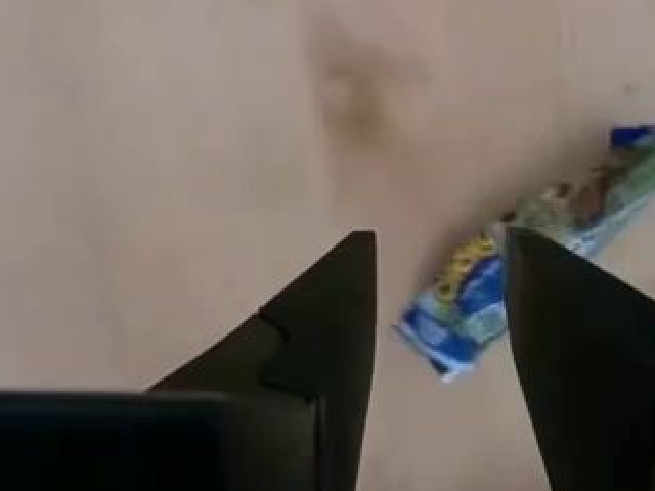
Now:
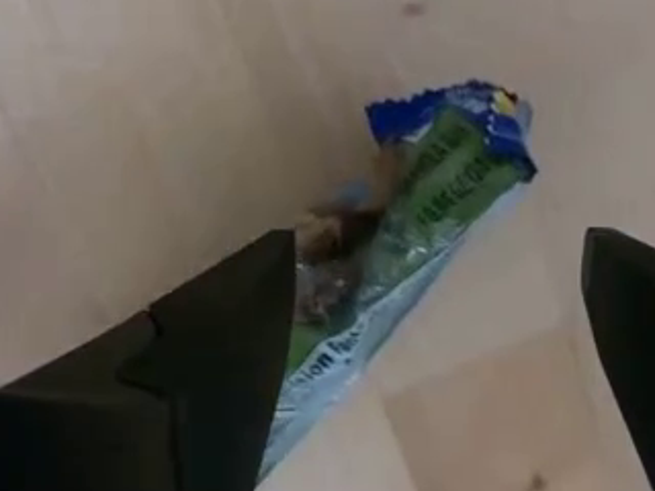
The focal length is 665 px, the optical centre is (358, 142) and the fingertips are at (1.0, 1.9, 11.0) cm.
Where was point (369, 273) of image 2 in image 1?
[600, 211]
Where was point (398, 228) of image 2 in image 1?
[618, 190]
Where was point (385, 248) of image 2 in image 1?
[613, 199]
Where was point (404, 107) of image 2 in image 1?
[630, 130]
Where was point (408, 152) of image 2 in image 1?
[629, 153]
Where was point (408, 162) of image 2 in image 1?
[629, 158]
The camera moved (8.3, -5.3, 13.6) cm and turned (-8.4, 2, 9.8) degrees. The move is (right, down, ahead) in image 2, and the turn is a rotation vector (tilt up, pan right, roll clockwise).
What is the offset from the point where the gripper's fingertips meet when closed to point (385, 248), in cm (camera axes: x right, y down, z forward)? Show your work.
In image 1: (613, 199)
Lens distortion: small
Without the rotation = (613, 199) rotated by (8.4, -2, -9.8) degrees = (585, 60)
Shift in x = 585 - 385 = 200 px
Pixels from centre = 585 - 358 = 227 px
Depth = (focal length * move right - pixels from centre * move ahead) / shift = (665 * 8.3 - 227 * 13.6) / 200 = (5519.5 - 3087.2) / 200 = 2432.3 / 200 = 12.2 cm
Right of the camera = (x - centre x) * depth / focal length = (385 - 358) * 12.2 / 665 = 0.5 cm
Down from the camera = (y - centre y) * depth / focal length = (248 - 142) * 12.2 / 665 = 1.9 cm
Offset = (right, down, depth) - fingertips = (0.5, 1.9, 12.2) - (1.0, 1.9, 11.0) = (-0.5, 0.0, 1.2) cm
If I closed now, would that point be between the fingertips? maybe
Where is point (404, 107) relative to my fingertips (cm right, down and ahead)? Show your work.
In image 1: (630, 130)
Lens distortion: small
Without the rotation = (630, 130) rotated by (8.4, -2, -9.8) degrees = (594, -12)
Shift in x = 594 - 404 = 190 px
Pixels from centre = 594 - 358 = 236 px
Depth = (focal length * move right - pixels from centre * move ahead) / shift = (665 * 8.3 - 236 * 13.6) / 190 = (5519.5 - 3209.6) / 190 = 2309.9 / 190 = 12.2 cm
Right of the camera = (x - centre x) * depth / focal length = (404 - 358) * 12.2 / 665 = 0.8 cm
Down from the camera = (y - centre y) * depth / focal length = (107 - 142) * 12.2 / 665 = -0.6 cm
Offset = (right, down, depth) - fingertips = (0.8, -0.6, 12.2) - (1.0, 1.9, 11.0) = (-0.2, -2.5, 1.2) cm
If I closed now, would that point be between the fingertips? no
